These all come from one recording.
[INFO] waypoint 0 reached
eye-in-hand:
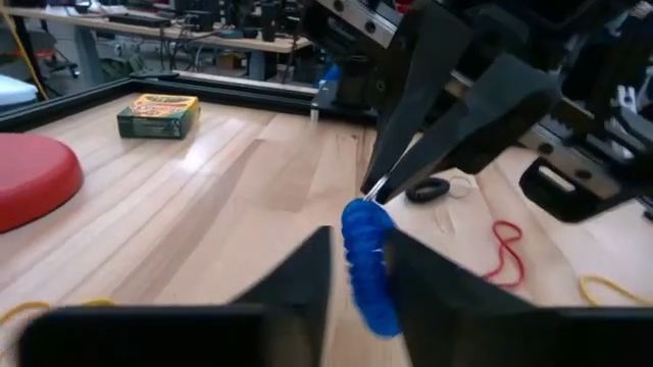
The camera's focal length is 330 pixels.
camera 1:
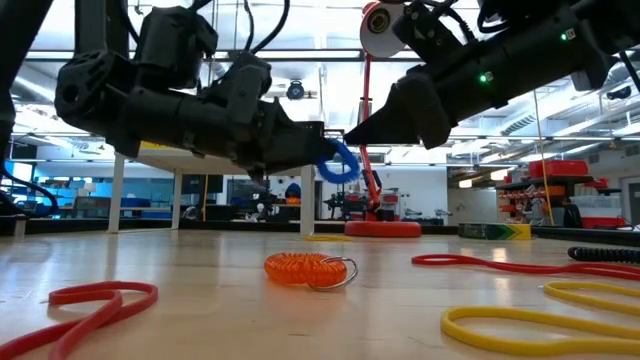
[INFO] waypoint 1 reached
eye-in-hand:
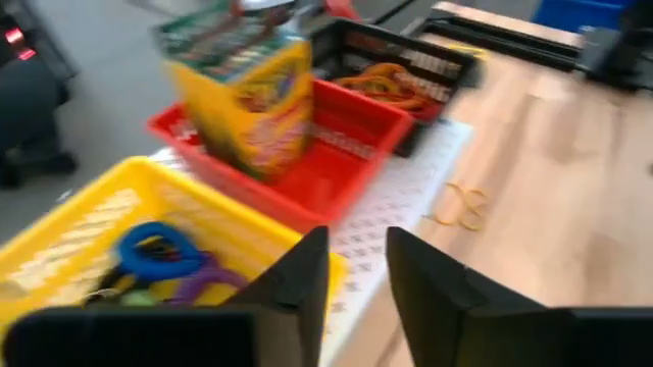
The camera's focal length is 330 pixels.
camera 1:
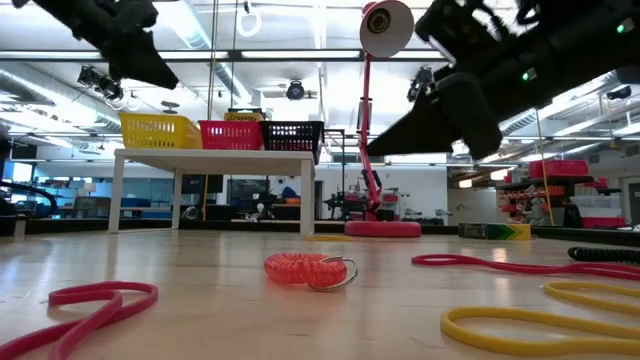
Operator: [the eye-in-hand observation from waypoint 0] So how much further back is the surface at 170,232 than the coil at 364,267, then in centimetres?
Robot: 15.3cm
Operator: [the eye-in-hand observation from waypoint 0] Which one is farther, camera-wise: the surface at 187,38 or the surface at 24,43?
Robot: the surface at 24,43
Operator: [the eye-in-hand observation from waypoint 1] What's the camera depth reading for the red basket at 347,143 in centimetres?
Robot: 27.3cm
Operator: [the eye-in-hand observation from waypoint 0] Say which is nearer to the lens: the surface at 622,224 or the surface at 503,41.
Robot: the surface at 503,41
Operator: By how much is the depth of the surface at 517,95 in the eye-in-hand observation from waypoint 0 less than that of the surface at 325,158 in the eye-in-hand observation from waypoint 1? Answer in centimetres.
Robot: 15.6cm
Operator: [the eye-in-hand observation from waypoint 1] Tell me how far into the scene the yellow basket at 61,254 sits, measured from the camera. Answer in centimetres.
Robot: 18.2cm
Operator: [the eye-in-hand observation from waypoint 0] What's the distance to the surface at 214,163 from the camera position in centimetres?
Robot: 36.1cm
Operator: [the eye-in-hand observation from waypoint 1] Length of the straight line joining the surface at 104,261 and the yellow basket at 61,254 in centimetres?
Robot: 2.5cm
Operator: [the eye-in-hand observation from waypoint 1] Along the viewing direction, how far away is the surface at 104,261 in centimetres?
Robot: 20.4cm
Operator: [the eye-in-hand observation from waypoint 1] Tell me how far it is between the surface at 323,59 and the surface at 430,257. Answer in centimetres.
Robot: 29.8cm
